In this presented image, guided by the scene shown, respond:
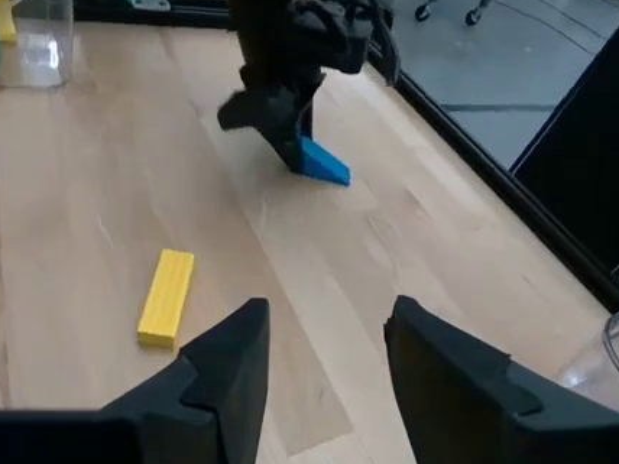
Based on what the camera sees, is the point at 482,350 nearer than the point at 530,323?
Yes

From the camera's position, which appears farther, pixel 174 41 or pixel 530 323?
pixel 174 41

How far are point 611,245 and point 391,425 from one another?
1367mm

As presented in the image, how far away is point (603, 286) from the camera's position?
0.455 meters

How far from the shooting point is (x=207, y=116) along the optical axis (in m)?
0.500

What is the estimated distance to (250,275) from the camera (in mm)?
363

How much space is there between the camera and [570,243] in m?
0.483

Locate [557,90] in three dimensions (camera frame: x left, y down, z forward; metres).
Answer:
(-1.667, -0.954, 3.219)

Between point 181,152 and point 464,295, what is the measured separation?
290 millimetres

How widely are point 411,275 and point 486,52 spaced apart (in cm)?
347.3

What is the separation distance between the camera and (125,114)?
1.517 ft

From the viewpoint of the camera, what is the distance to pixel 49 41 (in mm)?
446

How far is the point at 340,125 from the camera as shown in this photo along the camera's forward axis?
1.841 feet

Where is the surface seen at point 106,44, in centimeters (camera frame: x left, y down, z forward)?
(24.3, -22.5, 55.0)

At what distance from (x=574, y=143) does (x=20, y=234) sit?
1578 millimetres

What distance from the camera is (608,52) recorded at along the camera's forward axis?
1.374 meters

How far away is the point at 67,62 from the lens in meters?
0.469

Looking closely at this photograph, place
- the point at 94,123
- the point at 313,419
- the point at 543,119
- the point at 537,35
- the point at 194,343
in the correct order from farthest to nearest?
1. the point at 537,35
2. the point at 543,119
3. the point at 94,123
4. the point at 313,419
5. the point at 194,343

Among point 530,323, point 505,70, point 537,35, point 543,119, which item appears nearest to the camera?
point 530,323

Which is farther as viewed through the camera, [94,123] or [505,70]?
[505,70]

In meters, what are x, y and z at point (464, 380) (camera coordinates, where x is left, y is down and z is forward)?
(-0.023, 0.022, 0.070)

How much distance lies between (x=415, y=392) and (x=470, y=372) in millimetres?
20

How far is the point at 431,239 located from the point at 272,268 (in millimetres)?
169
